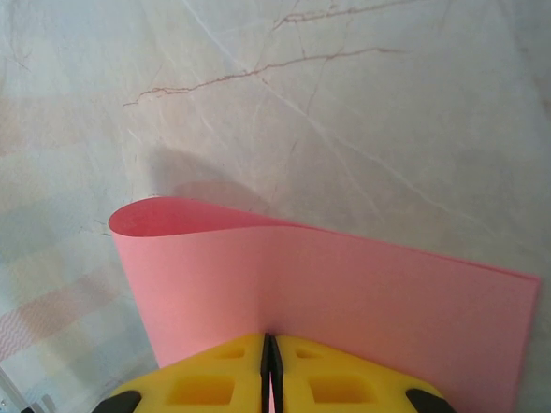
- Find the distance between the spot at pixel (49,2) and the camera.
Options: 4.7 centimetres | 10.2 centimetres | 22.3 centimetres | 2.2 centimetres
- 10.2 centimetres
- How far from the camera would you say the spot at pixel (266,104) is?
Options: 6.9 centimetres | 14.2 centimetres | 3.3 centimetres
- 6.9 centimetres
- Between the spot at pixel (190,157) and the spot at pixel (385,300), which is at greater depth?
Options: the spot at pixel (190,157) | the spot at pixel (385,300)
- the spot at pixel (190,157)
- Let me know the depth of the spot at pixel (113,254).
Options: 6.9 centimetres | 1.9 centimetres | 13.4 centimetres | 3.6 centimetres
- 13.4 centimetres
